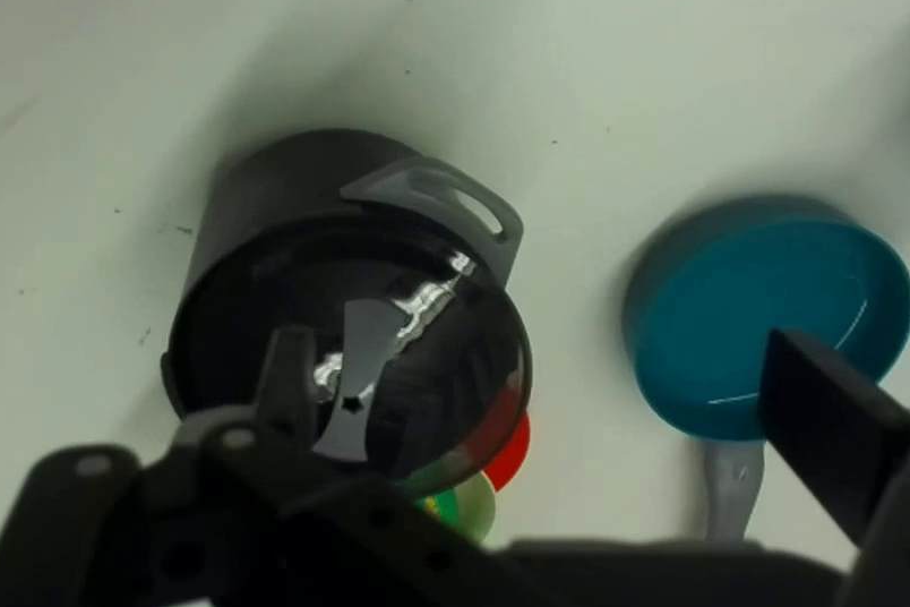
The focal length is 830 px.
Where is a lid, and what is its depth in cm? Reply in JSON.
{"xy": [370, 278], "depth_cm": 25.7}
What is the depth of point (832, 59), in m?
0.319
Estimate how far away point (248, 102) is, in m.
0.319
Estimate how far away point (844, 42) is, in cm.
31.6
